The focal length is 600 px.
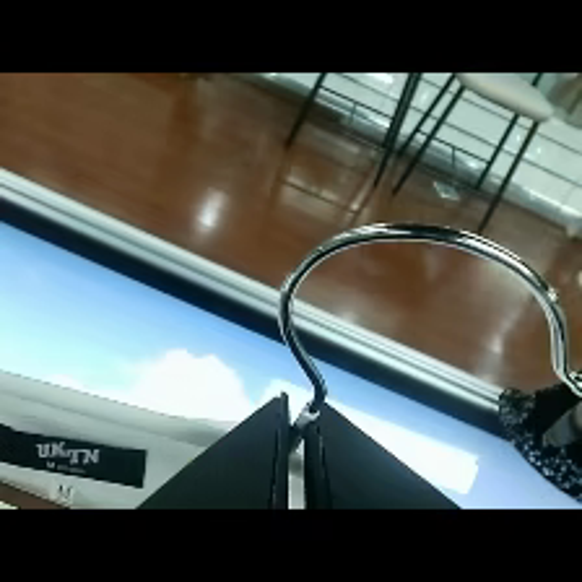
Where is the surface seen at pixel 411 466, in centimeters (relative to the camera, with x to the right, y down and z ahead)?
(21.9, 20.4, 84.9)

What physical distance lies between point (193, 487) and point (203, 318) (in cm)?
79.5

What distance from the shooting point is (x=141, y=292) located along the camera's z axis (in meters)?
0.893

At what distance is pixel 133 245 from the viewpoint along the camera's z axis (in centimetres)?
92.7

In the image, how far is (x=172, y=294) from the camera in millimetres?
914

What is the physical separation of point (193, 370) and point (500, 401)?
51.8cm

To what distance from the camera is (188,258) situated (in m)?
0.949

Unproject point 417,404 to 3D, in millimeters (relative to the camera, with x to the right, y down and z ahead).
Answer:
(251, 128, 943)

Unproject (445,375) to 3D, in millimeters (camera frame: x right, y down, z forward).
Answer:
(308, 86, 980)

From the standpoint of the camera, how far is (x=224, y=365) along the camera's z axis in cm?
85.4

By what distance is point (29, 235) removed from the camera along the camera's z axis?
0.890 m

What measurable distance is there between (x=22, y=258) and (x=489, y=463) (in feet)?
2.487

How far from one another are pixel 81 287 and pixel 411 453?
53.5 centimetres

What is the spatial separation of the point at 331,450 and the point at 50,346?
0.693 meters

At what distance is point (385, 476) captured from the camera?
11.9 cm

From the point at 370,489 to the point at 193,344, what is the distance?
0.755 m

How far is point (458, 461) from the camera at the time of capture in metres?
0.890

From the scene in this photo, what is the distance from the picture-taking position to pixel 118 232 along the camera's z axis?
933 millimetres
